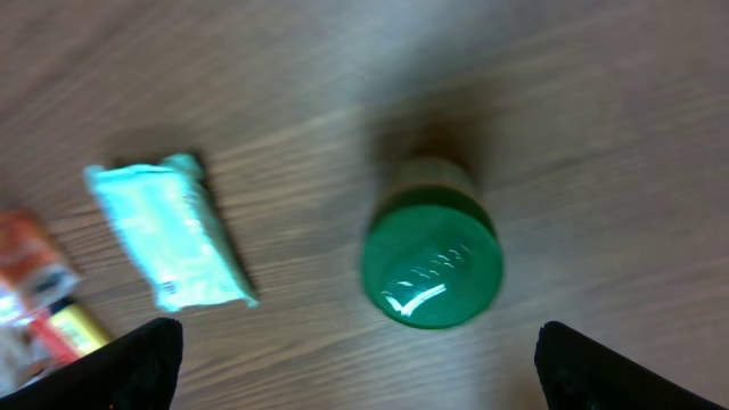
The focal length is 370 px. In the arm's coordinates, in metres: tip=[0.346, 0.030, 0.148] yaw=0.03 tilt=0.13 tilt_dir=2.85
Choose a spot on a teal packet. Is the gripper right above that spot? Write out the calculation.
Teal packet: pixel (150, 195)
Spot straight below the gripper: (382, 222)
Offset right in the image ≈ -0.155 m
Offset up in the image ≈ -0.016 m (as if seen from straight overhead; perspective puts the point's pixel above the landing spot)
Image right, in the arm's axes = (cos(yaw), sin(yaw)) = (cos(0.03), sin(0.03)) = (1.000, 0.030)
Image up, in the arm's axes = (-sin(yaw), cos(yaw)) = (-0.030, 1.000)
Move = offset right × image right + offset up × image up = -0.155 × (1.000, 0.030) + (-0.016) × (-0.030, 1.000) = (-0.155, -0.021) m
New position = tip + move = (0.346, 0.030) + (-0.155, -0.021) = (0.191, 0.009) m
Length of the move = √((-0.155)² + (-0.021)²) = 0.156 m
Lined up (within 0.02 m)? 0.156 ≥ 0.02, so no
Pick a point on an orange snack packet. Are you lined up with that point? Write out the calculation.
Orange snack packet: pixel (39, 278)
Spot straight below the gripper: (382, 222)
Offset right in the image ≈ -0.272 m
Offset up in the image ≈ -0.094 m
Image right, in the arm's axes = (cos(yaw), sin(yaw)) = (cos(0.03), sin(0.03)) = (1.000, 0.030)
Image up, in the arm's axes = (-sin(yaw), cos(yaw)) = (-0.030, 1.000)
Move = offset right × image right + offset up × image up = -0.272 × (1.000, 0.030) + (-0.094) × (-0.030, 1.000) = (-0.269, -0.102) m
New position = tip + move = (0.346, 0.030) + (-0.269, -0.102) = (0.077, -0.072) m
Length of the move = √((-0.269)² + (-0.102)²) = 0.288 m
Lined up (within 0.02 m)? 0.288 ≥ 0.02, so no
